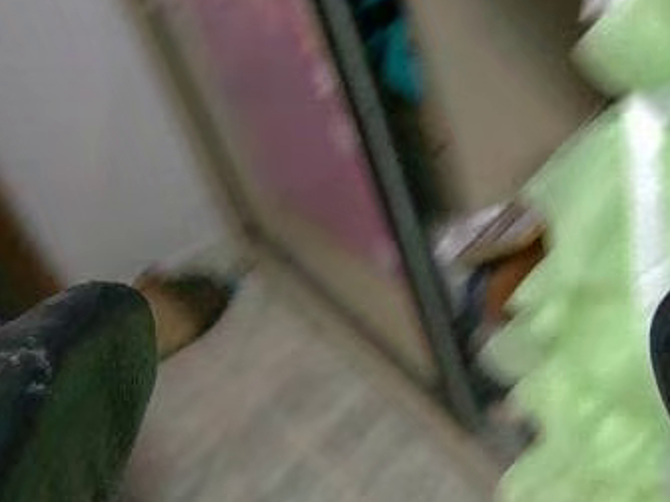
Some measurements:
Q: Camera-to-point at 72,393 range (metres)?
A: The camera is 0.075 meters from the point at 72,393.
Q: How far back from the lens is the point at 567,409 (metres)?
A: 0.685 meters from the camera.
Q: Which has the larger depth value, the point at 437,385 or the point at 579,329?
A: The point at 437,385, it's more distant.
Q: How far does the point at 419,32 lie from the point of view of this shot (metres)?
A: 0.915 meters from the camera.
Q: how far is the point at 579,329 from the point at 443,287 in real life
Give it in metres.
A: 0.309 meters or so.
